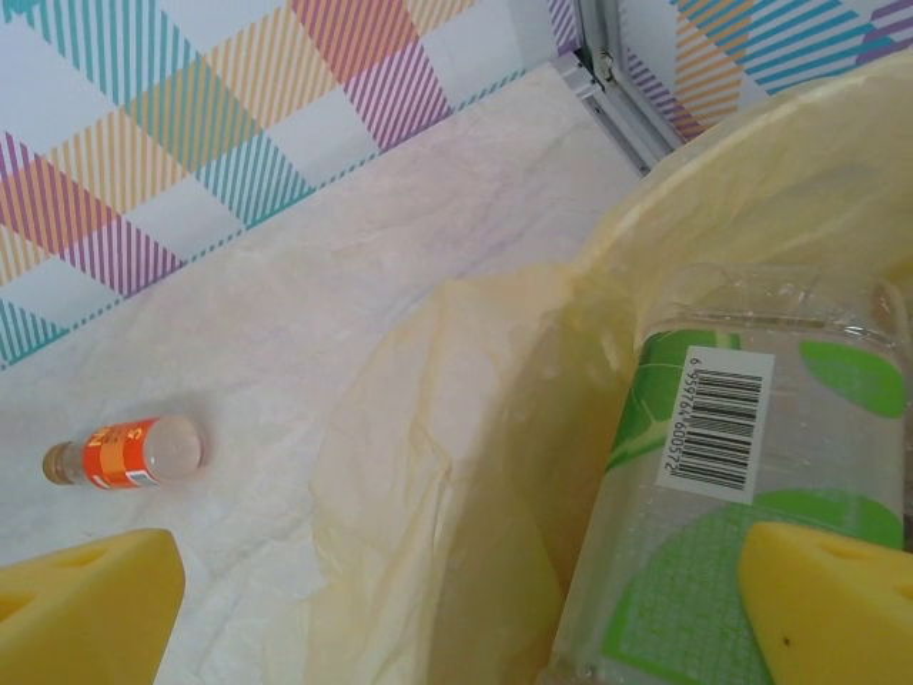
1. Pulled directly away from the camera, would the green-labelled bottle near (742, 500) lead the way ahead of the orange bottle near (130, 451)?
A: yes B: no
B
2. Scanning sideways across the image, starting from which edge, left or right, would the green-labelled bottle near (742, 500) turn up later?
A: right B: left
B
3. Drawing a vertical line through the orange bottle near (130, 451), how many of the green-labelled bottle near (742, 500) and the orange bottle near (130, 451) lie strictly to its right in the picture: one or none?
A: one B: none
A
4. If this photo were placed immediately to the right of another photo, would the orange bottle near (130, 451) be closer to the join than to this photo's outer edge?
A: yes B: no
A
